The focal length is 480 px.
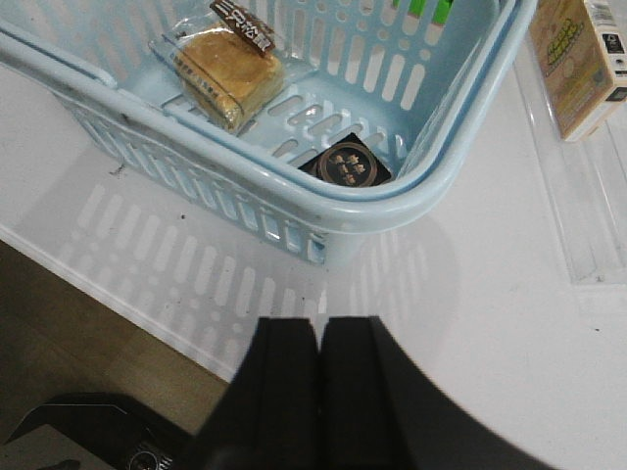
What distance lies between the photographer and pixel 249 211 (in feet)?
1.18

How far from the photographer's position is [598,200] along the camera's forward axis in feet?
1.47

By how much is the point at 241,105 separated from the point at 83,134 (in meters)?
0.15

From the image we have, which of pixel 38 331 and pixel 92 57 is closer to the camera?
pixel 92 57

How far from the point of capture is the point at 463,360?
1.260 ft

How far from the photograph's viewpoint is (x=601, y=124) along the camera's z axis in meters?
0.44

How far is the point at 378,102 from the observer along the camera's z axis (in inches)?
17.75

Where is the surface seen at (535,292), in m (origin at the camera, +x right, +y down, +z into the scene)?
(0.190, 0.058, 0.409)

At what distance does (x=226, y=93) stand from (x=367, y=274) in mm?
194

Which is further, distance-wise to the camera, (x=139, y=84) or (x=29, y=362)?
(x=29, y=362)

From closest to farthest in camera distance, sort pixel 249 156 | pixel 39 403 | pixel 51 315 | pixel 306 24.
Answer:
pixel 249 156, pixel 306 24, pixel 39 403, pixel 51 315

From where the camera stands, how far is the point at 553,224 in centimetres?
43.6

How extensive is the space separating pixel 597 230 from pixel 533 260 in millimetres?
70

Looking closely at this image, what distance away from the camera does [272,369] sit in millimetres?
93

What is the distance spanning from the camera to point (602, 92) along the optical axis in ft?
1.32

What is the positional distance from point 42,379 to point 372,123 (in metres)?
0.99

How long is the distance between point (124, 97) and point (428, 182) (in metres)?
0.15

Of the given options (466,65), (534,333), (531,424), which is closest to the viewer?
(466,65)

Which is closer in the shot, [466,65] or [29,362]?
[466,65]

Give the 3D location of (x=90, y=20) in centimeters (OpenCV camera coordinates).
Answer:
(-17.1, -15.8, 37.8)

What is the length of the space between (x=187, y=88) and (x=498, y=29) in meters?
0.27

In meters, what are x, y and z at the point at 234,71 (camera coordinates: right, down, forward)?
(-0.065, -0.131, 0.417)

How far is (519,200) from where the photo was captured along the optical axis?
17.45 inches
